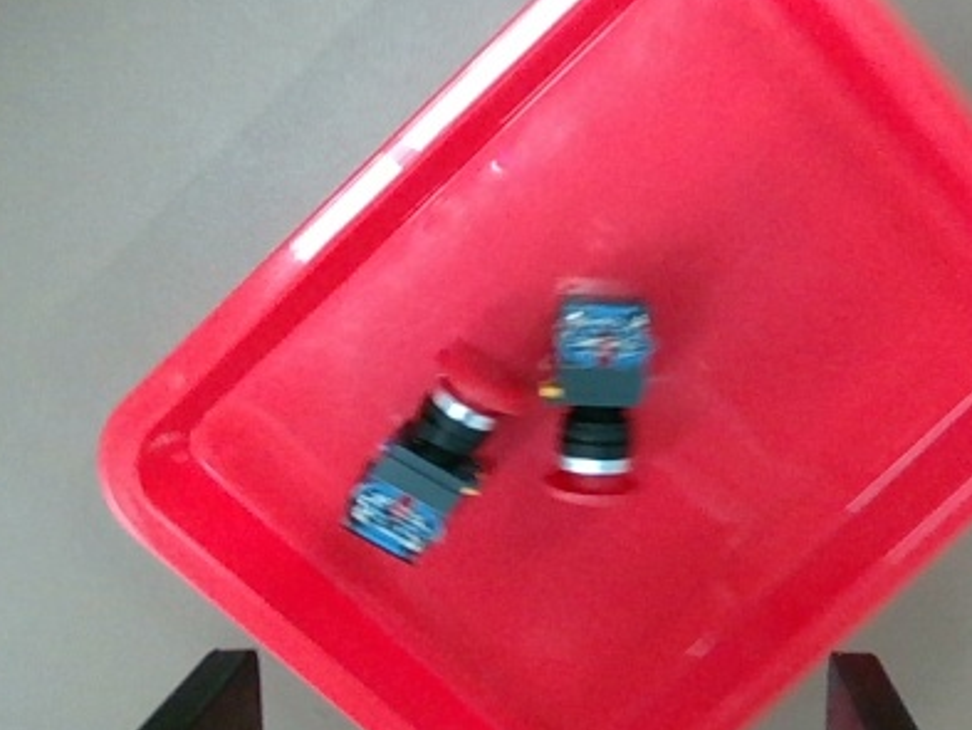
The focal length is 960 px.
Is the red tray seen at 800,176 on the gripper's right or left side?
right
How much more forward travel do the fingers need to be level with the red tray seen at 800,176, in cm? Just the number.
22.4
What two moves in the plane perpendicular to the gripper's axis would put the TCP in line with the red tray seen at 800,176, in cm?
right 8.5, up 9.6
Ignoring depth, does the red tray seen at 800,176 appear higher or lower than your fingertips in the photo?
higher
